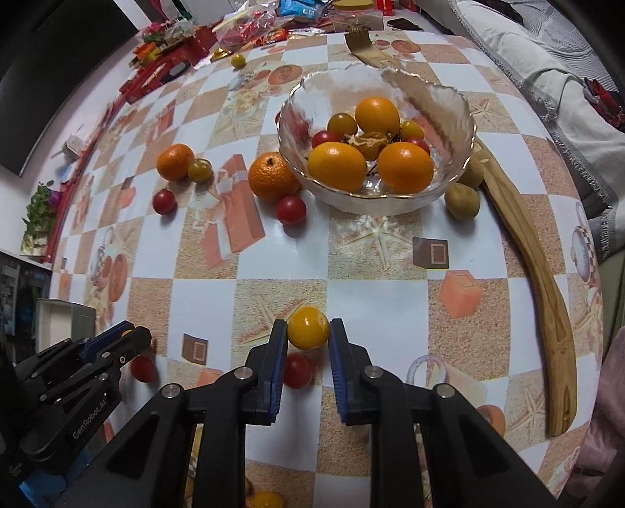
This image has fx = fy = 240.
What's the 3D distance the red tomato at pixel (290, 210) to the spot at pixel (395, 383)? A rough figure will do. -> ~0.12 m
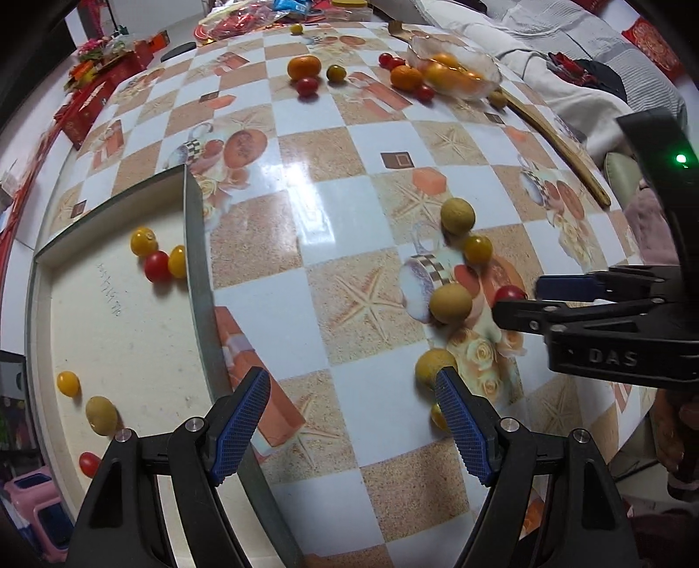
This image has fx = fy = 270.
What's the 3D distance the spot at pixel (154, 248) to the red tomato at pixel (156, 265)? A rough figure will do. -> ~0.03 m
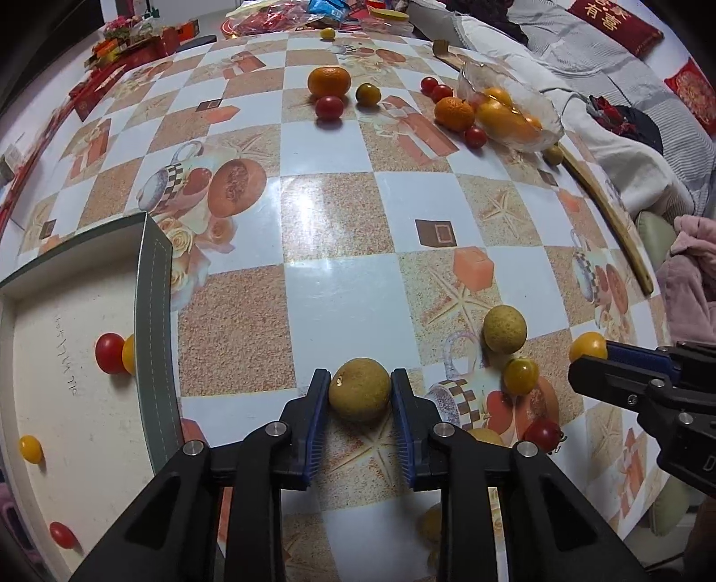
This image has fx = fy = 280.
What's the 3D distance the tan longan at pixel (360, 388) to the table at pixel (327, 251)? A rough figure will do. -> ~0.08 m
